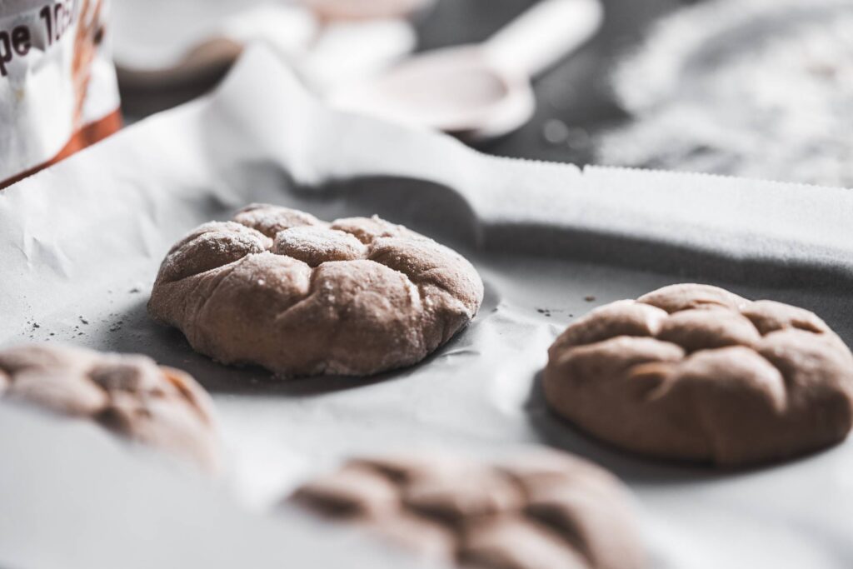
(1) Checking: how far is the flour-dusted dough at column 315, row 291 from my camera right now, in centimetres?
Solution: Roughly 41.7 cm from the viewpoint.
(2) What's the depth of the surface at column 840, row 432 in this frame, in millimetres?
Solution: I'd say 381 mm.
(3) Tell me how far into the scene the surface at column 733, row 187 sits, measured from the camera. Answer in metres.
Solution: About 0.475 m.
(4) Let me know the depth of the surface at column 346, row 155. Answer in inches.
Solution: About 20.8 in from the camera.
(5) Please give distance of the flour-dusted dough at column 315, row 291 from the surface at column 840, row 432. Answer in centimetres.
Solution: 15.9 cm
